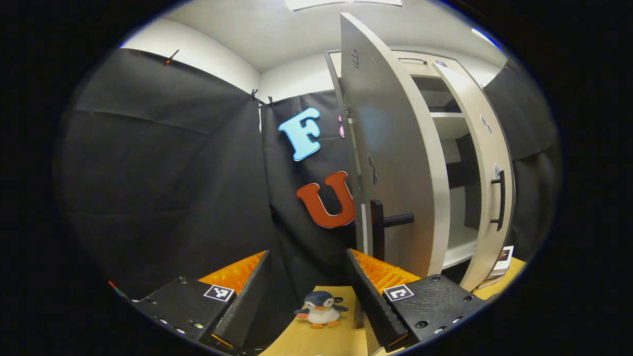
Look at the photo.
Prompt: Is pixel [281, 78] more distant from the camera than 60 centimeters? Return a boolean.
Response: True

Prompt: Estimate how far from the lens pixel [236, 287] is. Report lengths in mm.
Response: Roughly 72 millimeters

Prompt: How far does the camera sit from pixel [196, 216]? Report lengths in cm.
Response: Roughly 49.9 centimeters

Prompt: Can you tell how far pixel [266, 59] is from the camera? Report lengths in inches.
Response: Roughly 47.4 inches

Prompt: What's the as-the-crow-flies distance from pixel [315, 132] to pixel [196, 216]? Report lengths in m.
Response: Roughly 0.778 meters

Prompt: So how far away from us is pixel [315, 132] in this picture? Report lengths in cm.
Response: Roughly 93.9 centimeters

